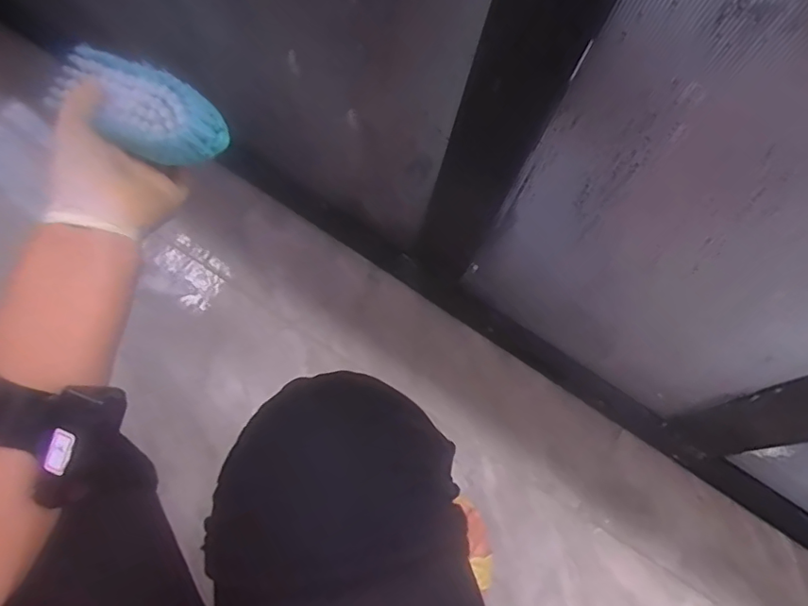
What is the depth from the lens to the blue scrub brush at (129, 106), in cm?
38.7
